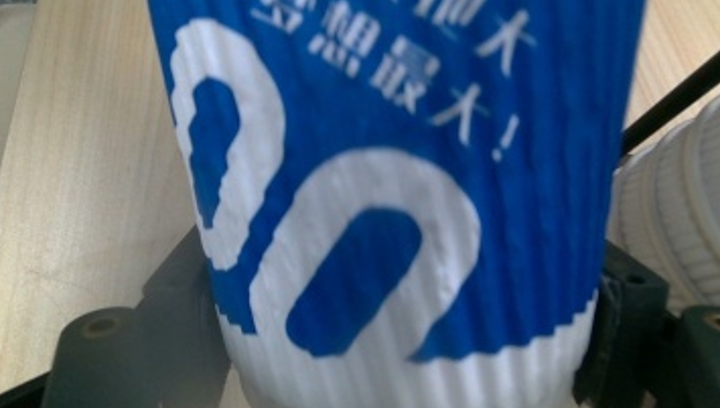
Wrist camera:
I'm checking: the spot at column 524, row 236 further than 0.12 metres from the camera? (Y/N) N.
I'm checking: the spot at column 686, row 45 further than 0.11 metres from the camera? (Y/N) Y.
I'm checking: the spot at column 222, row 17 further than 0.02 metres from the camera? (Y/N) Y.
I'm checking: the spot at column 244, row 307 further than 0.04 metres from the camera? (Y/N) Y.
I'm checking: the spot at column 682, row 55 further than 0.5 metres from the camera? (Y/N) N.
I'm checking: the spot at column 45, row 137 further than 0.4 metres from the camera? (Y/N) N.
